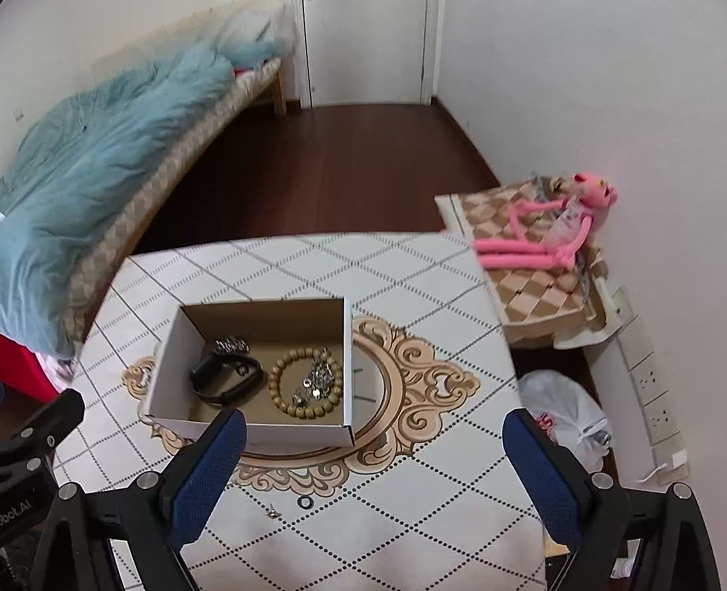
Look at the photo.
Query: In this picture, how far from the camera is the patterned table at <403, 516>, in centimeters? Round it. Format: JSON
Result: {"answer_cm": 23}
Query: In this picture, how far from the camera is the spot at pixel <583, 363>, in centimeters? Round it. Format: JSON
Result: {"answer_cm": 71}
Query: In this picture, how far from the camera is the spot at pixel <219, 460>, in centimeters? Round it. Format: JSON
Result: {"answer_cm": 8}
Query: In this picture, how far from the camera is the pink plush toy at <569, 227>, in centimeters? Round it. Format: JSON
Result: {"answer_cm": 63}
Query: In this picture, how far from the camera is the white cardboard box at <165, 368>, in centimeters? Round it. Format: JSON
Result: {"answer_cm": 26}
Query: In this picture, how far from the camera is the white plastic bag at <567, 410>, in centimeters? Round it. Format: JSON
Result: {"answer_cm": 56}
